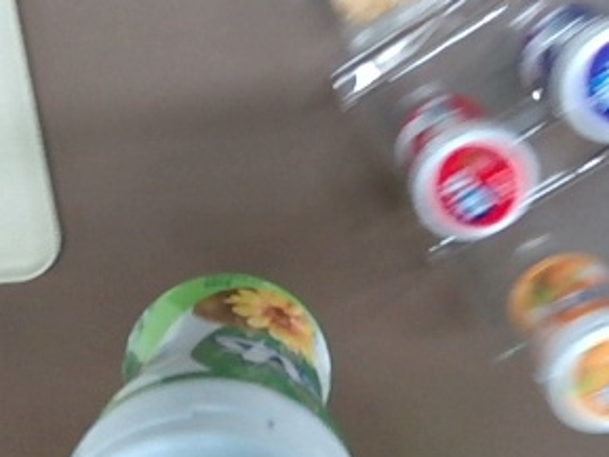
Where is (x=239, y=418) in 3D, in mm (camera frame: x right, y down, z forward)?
(-10, 30, 128)

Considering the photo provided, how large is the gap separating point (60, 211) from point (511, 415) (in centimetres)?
37.8

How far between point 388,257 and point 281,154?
0.109 m

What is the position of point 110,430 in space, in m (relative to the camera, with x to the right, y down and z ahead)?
(-0.031, 0.033, 0.130)

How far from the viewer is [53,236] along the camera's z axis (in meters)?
0.577

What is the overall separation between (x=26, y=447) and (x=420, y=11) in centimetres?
45.1

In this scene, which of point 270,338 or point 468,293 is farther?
point 468,293

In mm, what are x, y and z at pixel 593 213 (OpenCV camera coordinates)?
(205, -11, 584)

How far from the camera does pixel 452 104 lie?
1.462 feet

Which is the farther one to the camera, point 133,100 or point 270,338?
point 133,100

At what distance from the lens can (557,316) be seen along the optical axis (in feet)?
1.263

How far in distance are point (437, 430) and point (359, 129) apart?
0.253 meters

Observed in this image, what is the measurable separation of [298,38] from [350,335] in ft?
0.735

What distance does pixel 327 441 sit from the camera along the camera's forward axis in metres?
0.136

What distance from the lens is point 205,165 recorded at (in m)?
0.565

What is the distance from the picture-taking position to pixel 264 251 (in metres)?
0.588

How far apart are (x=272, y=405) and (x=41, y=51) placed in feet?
1.503

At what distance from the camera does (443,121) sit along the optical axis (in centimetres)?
42.4

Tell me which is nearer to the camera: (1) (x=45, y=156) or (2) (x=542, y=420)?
(1) (x=45, y=156)

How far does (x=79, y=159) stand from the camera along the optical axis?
561 millimetres

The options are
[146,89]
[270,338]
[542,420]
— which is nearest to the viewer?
[270,338]

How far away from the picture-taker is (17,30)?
52.6 cm

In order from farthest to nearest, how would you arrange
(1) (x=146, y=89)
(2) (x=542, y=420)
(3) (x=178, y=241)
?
(2) (x=542, y=420) → (3) (x=178, y=241) → (1) (x=146, y=89)
